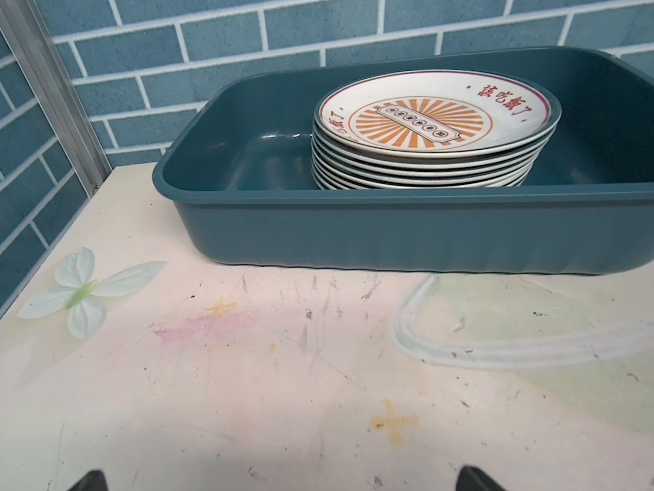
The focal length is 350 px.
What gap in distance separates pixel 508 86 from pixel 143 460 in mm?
385

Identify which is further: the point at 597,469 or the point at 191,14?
the point at 191,14

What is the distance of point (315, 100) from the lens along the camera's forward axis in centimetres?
41.1

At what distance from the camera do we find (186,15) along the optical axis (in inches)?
15.02

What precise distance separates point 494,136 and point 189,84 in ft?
1.093

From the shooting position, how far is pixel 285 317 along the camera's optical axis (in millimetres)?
237

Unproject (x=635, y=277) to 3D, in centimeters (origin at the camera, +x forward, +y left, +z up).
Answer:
(25.8, -19.7, -2.1)

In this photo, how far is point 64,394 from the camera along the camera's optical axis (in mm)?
196

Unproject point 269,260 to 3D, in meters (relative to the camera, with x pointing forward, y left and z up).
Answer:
(0.265, 0.046, -0.012)

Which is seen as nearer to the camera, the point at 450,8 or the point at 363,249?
the point at 363,249

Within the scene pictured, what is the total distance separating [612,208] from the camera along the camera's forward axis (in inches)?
8.16

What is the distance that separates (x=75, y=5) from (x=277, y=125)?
0.798 feet

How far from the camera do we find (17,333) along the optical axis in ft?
0.770

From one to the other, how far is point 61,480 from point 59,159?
38.4 cm

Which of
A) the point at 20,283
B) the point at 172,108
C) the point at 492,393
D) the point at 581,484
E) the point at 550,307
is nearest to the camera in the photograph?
the point at 581,484

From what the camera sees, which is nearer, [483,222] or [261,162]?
[483,222]

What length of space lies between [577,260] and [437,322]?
0.088 metres

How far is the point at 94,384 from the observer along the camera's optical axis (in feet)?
0.660

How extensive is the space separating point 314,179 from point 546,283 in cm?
21.0

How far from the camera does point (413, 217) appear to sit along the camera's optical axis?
21.9 centimetres

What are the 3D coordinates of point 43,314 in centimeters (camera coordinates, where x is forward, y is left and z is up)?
(24.7, 22.5, -5.0)

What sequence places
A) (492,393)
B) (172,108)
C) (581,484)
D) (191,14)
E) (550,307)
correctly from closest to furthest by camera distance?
(581,484) < (492,393) < (550,307) < (191,14) < (172,108)

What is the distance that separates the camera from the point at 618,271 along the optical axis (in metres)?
0.247
